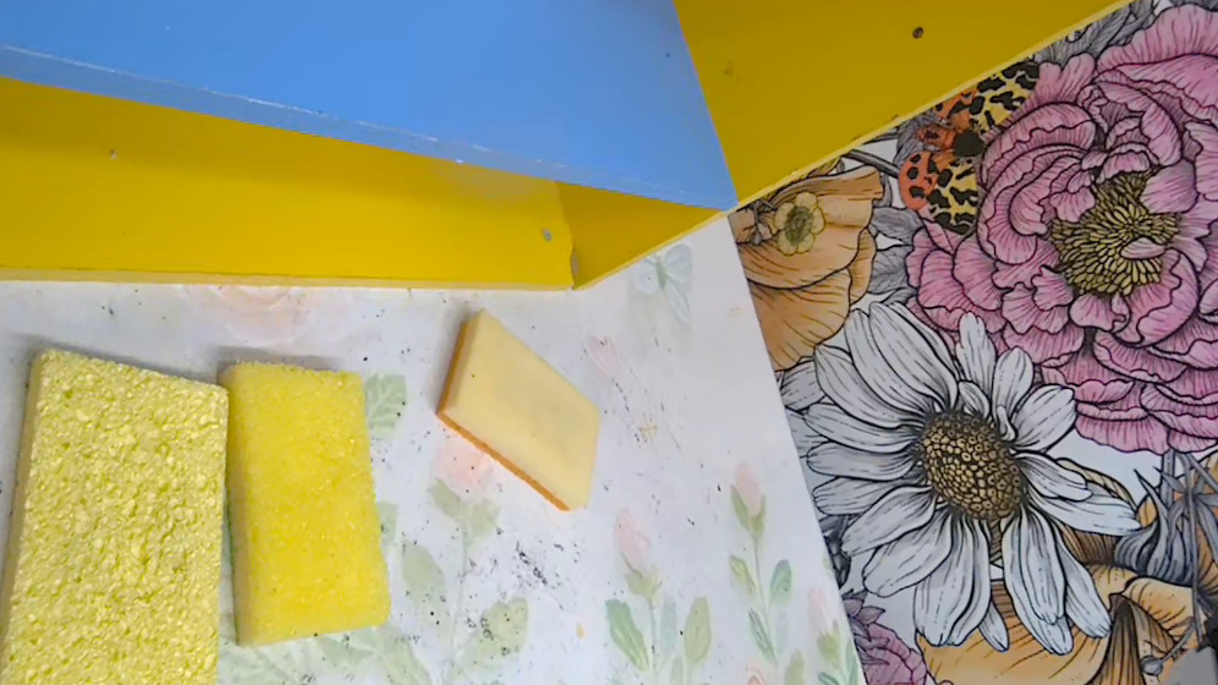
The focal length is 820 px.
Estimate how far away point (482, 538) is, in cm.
47.3
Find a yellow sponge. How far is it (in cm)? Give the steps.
Position in the image: (313, 585)
Endpoints: (231, 505), (373, 496)
Apparent size = sqrt((373 - 231)**2 + (505 - 496)**2) = 142 px
True size ~ 6.6 cm
Distance from the camera = focal length * true size / apparent size = 820 * 6.6 / 142 = 38.1 cm
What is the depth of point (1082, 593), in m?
0.736
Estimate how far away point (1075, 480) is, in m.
0.739
